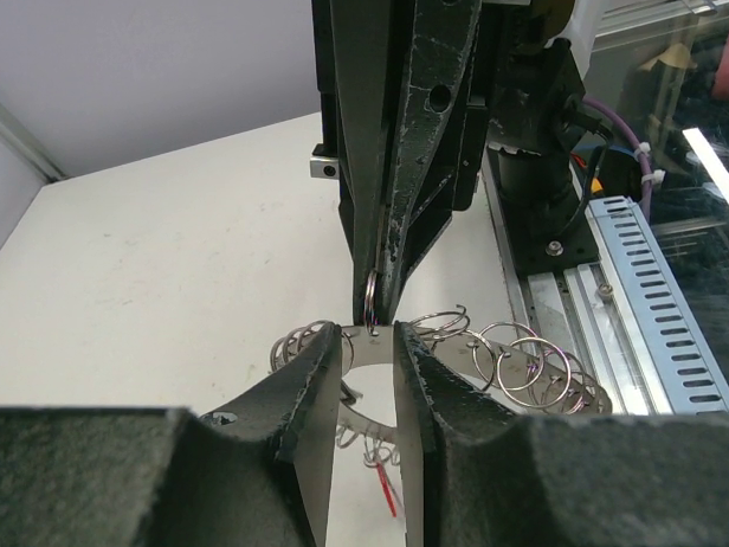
Query: Is the gap between the camera and the spot at pixel (621,294) smaller than 670mm?
A. No
B. Yes
Result: B
Query: Is the gap between the camera and the spot at pixel (121,347) smaller than 1000mm?
A. No
B. Yes
Result: B
Query: Is the gap between the camera and the spot at pixel (316,375) smaller than 60mm?
A. Yes
B. No
Result: B
Query: Is the gap between the camera and the spot at pixel (723,211) smaller than 670mm?
A. Yes
B. No
Result: A
Query: Is the gap between the camera and the spot at pixel (221,264) smaller than 700mm?
A. Yes
B. No
Result: A
Query: Is the gap between the camera and the spot at pixel (361,20) smaller than 70mm?
A. No
B. Yes
Result: A
Query: Tell me how far into the scene the spot at pixel (552,239) sits, measured from the camera.
A. 90mm
B. 884mm
C. 192mm
D. 412mm
Result: D
